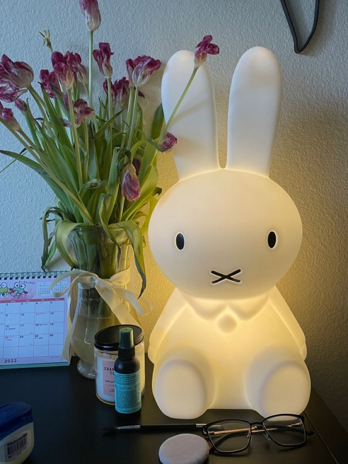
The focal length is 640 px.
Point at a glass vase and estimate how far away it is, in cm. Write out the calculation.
Location: (90, 300)
Edges: (84, 376), (101, 227)
Span in the image = sqrt((101 - 84)^2 + (376 - 227)^2) = 150 px
Physical span ≈ 22.1 cm
Distance = focal length * physical span / span in the image = 640 * 22.1 / 150 = 94.3 cm
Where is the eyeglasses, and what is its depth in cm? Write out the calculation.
Location: (245, 430)
Edges: (204, 435), (312, 432)
Span in the image = sqrt((312 - 204)^2 + (435 - 432)^2) = 108 px
Physical span ≈ 13.9 cm
Distance = focal length * physical span / span in the image = 640 * 13.9 / 108 = 82.4 cm
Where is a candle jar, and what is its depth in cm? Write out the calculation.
Location: (109, 359)
Edges: (102, 401), (125, 324)
Span in the image = sqrt((125 - 102)^2 + (401 - 324)^2) = 80 px
Physical span ≈ 11.1 cm
Distance = focal length * physical span / span in the image = 640 * 11.1 / 80 = 88.8 cm
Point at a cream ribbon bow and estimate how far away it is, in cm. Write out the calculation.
Location: (105, 292)
Edges: (55, 297), (144, 298)
Span in the image = sqrt((144 - 55)^2 + (298 - 297)^2) = 89 px
Physical span ≈ 12.8 cm
Distance = focal length * physical span / span in the image = 640 * 12.8 / 89 = 92.0 cm
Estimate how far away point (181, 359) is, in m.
0.838
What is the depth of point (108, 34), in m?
1.010
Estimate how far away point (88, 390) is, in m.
0.926
